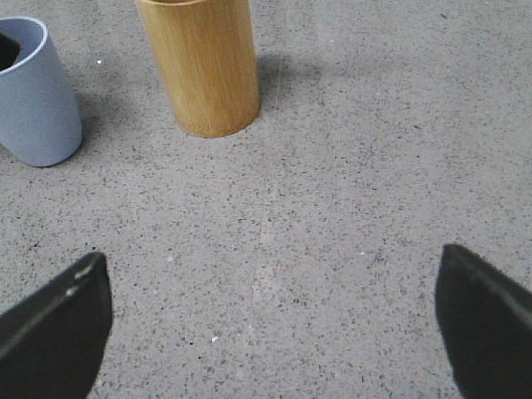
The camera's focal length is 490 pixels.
Viewing the camera frame through a mirror by mistake, on which side of the gripper would the blue cup seem to be, left or right?
a: left b: right
-> b
Suppose the blue cup gets bumped rightward in the photo. Does that move it toward the centre?
a: no b: yes
-> b
